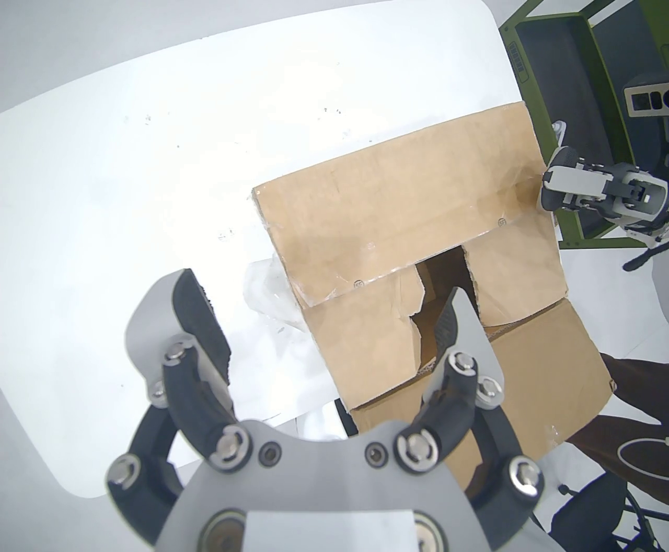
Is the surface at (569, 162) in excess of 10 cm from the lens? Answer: Yep.
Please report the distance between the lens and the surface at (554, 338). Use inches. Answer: 10.7
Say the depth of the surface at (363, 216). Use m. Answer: 0.234
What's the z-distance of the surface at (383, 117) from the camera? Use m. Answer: 0.396
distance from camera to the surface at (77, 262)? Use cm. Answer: 33.2
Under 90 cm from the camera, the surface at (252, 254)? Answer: Yep.
